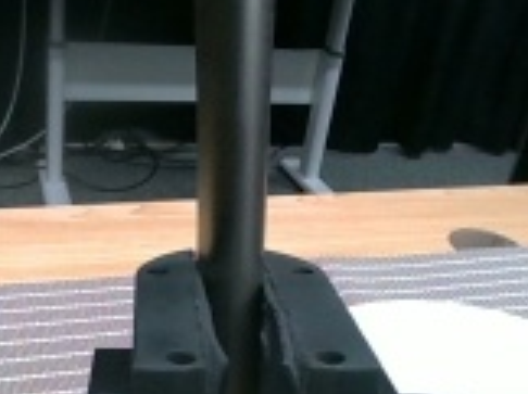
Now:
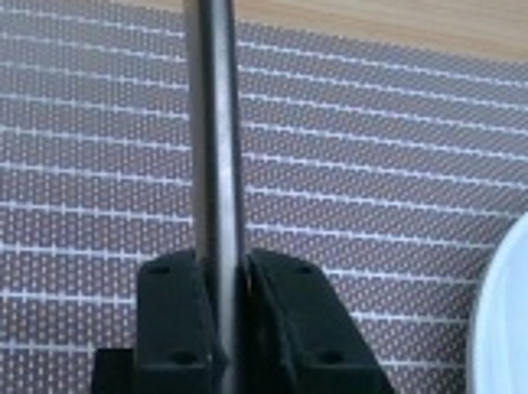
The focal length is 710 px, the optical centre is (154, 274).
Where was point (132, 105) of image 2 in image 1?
[62, 335]
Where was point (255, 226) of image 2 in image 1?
hidden
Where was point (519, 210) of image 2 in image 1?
hidden
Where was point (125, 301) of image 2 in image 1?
out of view
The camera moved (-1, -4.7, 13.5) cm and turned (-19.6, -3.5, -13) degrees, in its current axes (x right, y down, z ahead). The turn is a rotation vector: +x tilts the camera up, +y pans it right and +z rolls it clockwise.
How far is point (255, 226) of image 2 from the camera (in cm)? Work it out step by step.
In image 1: hidden, so can't triangulate
Depth by eye ~ 17.9 cm
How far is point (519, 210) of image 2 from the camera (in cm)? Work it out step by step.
In image 1: hidden, so can't triangulate
Depth by eye ~ 20.5 cm
